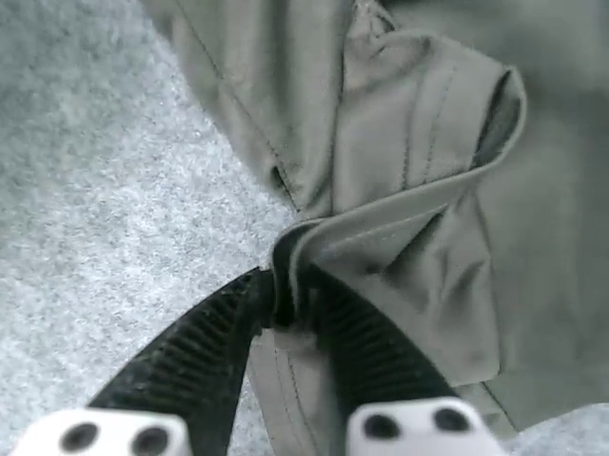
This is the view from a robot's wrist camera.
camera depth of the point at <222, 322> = 10.6 centimeters
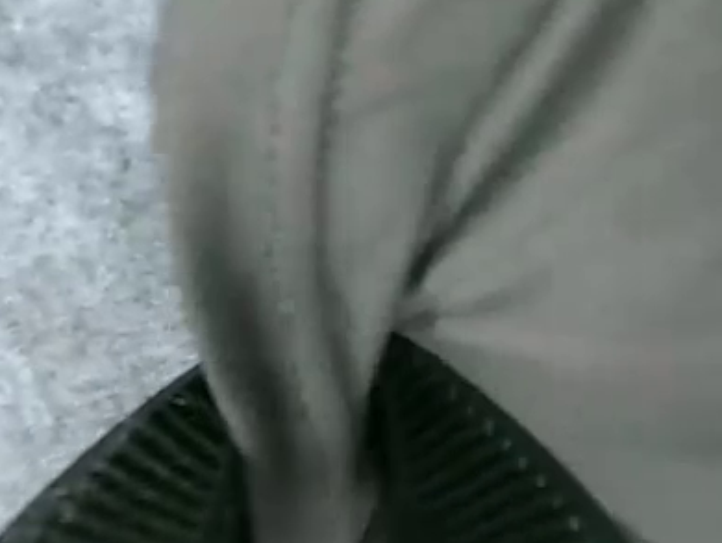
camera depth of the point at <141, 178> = 10.8 centimeters
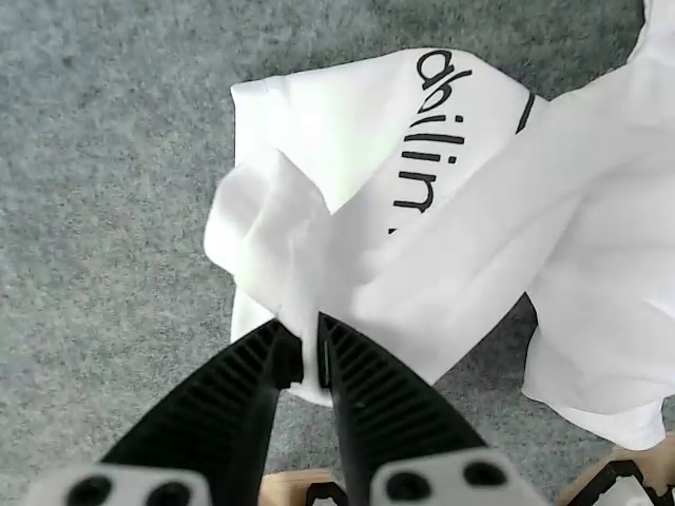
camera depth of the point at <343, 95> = 17.7 centimeters
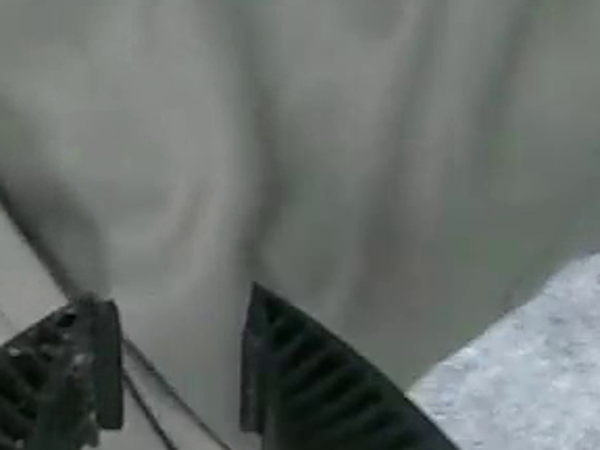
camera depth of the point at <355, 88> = 17.4 centimeters
